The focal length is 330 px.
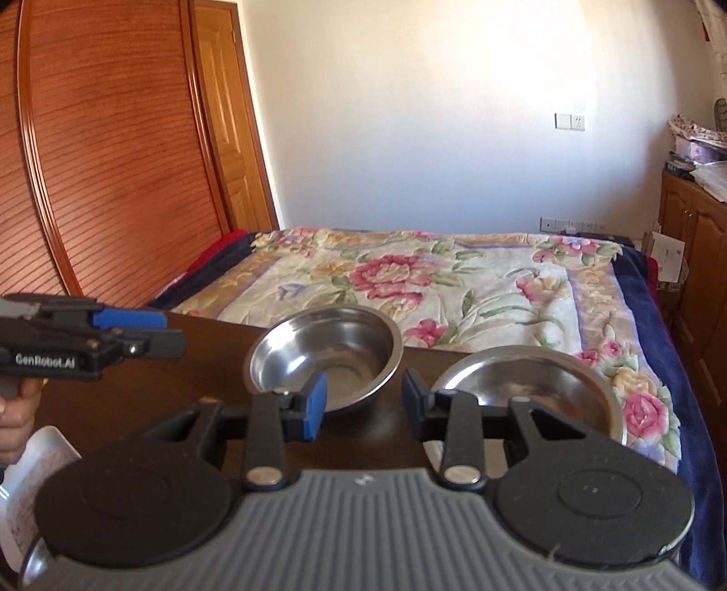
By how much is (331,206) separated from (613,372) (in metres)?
1.896

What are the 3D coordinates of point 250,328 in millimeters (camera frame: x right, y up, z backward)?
(-137, -33, -380)

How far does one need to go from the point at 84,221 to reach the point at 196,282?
1.462 ft

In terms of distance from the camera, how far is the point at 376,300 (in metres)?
0.894

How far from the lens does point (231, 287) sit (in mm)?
1020

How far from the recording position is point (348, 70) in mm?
1603

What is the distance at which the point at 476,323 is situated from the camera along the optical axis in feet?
2.456

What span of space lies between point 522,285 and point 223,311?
2.760 ft

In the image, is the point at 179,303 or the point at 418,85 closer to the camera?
the point at 179,303

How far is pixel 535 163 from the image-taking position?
1.503 meters

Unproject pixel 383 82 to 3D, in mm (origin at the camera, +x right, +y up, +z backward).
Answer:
(93, 1202, -1583)

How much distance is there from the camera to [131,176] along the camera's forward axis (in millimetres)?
829

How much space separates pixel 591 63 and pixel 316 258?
1674mm

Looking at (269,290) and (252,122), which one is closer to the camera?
(269,290)

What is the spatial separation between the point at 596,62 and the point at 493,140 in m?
0.771

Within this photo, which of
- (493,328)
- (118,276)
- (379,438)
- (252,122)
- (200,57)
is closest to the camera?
(379,438)

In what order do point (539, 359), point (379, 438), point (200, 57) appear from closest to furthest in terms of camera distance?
1. point (539, 359)
2. point (379, 438)
3. point (200, 57)

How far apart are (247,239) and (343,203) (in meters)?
0.932

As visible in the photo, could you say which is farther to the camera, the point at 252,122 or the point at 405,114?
the point at 252,122

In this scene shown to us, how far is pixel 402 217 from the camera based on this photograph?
197.1cm

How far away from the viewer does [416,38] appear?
54.42 inches

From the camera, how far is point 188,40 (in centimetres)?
84.8

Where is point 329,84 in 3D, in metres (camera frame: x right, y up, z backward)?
(-0.217, 1.270, -1.689)
